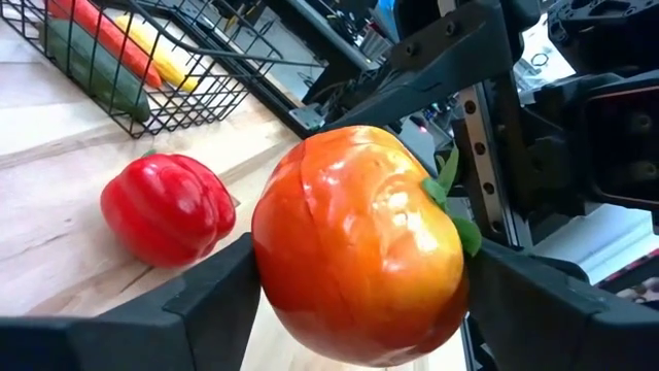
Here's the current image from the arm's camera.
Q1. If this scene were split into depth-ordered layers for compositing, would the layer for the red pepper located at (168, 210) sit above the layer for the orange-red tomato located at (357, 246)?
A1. No.

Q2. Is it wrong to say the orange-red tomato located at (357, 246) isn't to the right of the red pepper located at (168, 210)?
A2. Yes.

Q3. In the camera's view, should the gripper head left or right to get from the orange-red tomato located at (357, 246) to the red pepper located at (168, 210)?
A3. Left.

